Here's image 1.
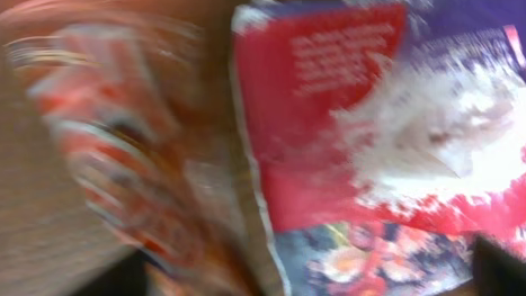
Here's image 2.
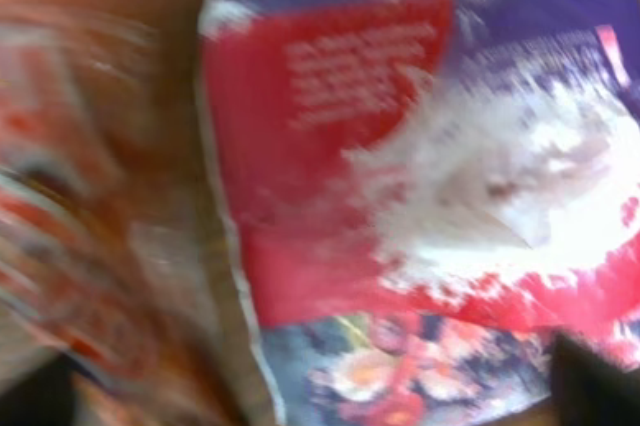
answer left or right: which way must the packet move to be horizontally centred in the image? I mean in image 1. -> left
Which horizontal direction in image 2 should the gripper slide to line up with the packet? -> right
